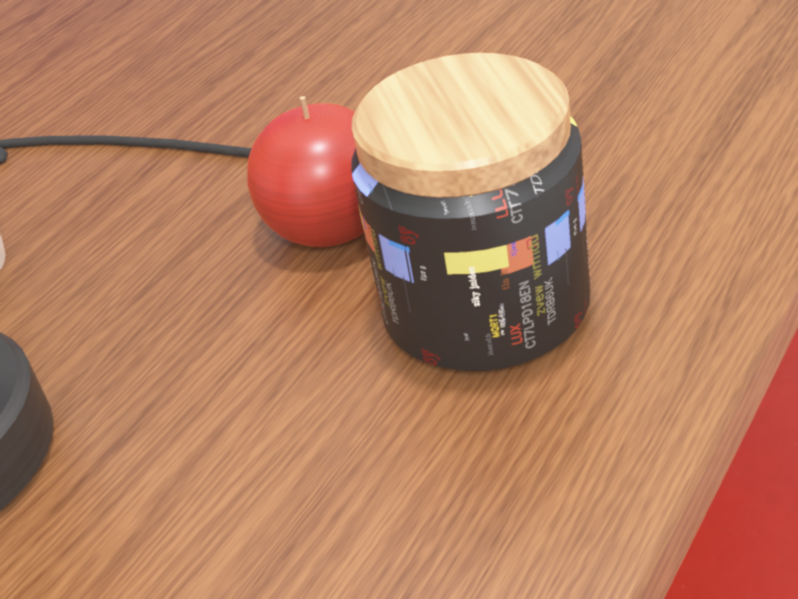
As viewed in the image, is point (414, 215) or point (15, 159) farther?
point (15, 159)

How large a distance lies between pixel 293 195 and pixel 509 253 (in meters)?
0.12

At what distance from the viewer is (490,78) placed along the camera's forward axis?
0.45m

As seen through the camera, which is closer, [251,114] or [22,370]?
[22,370]

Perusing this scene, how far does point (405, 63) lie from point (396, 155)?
10.90 inches

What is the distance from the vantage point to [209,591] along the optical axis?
1.338ft

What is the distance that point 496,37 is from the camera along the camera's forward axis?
0.69 metres

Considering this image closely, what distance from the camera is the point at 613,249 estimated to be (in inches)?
20.44

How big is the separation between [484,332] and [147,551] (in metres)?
0.15

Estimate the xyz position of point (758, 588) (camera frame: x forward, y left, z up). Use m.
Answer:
(1.115, -0.344, -0.276)

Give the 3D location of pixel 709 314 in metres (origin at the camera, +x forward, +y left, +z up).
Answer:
(0.478, -0.127, -0.006)

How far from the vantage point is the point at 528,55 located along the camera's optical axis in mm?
666

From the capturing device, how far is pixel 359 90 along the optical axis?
664mm

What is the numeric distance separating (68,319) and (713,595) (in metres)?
0.78

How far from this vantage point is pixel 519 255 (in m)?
0.43

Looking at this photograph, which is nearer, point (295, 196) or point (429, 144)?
point (429, 144)

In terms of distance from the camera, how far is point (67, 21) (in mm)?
799

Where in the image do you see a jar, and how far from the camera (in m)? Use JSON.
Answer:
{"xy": [474, 210], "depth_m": 0.416}
